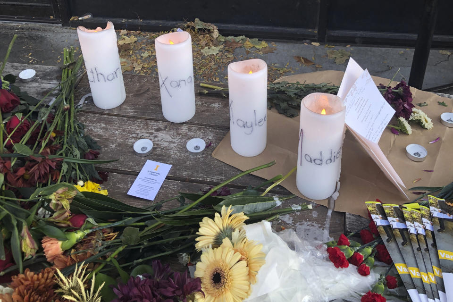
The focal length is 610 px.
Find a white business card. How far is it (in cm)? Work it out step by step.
Pixel: (149, 180)
Edges: (136, 197), (163, 163)
Apparent size = sqrt((163 - 136)^2 + (197 - 163)^2) = 43 px
Actual size: about 8.0 cm
Depth = focal length * actual size / apparent size = 610 * 8.0 / 43 = 113.5 cm
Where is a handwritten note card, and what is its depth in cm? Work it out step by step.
Pixel: (367, 109)
Edges: (360, 76), (375, 142)
Apparent size = sqrt((375 - 360)^2 + (142 - 76)^2) = 68 px
Actual size: about 12.4 cm
Depth = focal length * actual size / apparent size = 610 * 12.4 / 68 = 111.2 cm
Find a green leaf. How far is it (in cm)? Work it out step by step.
Pixel: (247, 204)
Edges: (213, 205), (281, 199)
Apparent size = sqrt((281 - 213)^2 + (205 - 199)^2) = 68 px
Actual size: about 10.7 cm
Depth = focal length * actual size / apparent size = 610 * 10.7 / 68 = 96.0 cm
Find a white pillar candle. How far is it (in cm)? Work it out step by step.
Pixel: (319, 145)
Edges: (315, 198), (324, 94)
Apparent size = sqrt((324 - 315)^2 + (198 - 94)^2) = 104 px
Actual size: about 17.8 cm
Depth = focal length * actual size / apparent size = 610 * 17.8 / 104 = 104.4 cm
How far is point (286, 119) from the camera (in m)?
1.246
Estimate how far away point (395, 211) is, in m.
0.984
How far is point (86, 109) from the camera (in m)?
1.311
